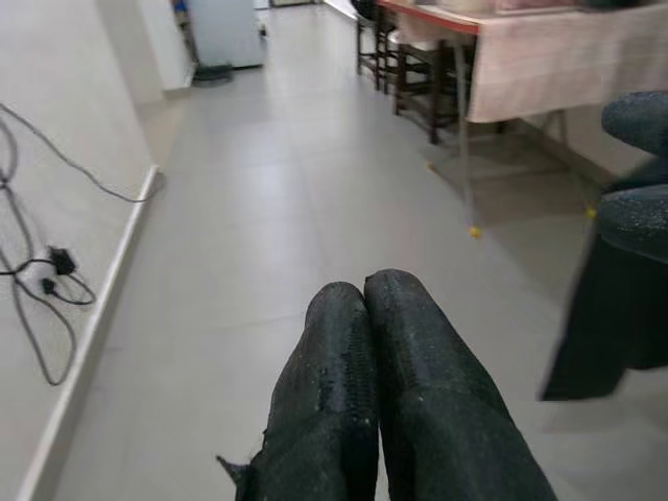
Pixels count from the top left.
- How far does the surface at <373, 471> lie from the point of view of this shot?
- 6.1 centimetres.
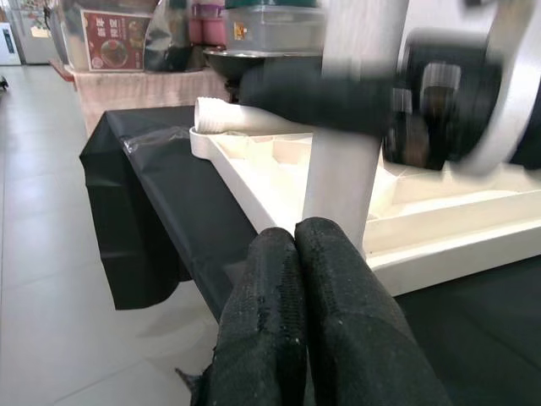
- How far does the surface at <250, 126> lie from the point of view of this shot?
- 46.1 centimetres.
